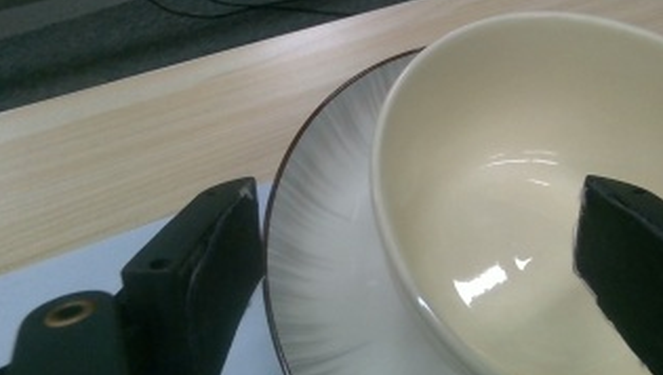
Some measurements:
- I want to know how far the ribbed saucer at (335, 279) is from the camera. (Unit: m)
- 0.159 meters
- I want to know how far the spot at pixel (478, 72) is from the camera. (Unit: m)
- 0.142 meters
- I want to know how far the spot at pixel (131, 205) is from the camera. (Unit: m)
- 0.213 meters
